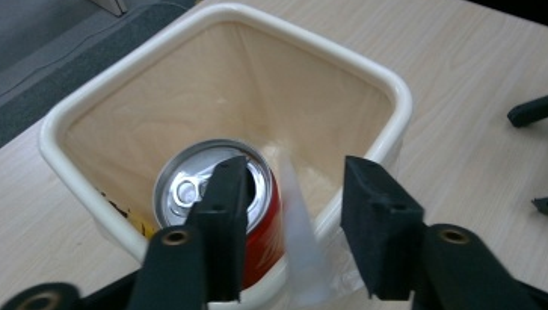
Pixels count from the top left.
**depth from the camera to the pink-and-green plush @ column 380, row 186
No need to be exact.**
no pink-and-green plush visible

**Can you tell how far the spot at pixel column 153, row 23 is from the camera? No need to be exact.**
149 cm

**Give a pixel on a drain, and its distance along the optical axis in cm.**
drain not visible

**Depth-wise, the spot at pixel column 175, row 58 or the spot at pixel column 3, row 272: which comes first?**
the spot at pixel column 175, row 58

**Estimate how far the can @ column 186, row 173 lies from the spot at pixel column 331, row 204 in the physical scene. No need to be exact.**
7 cm

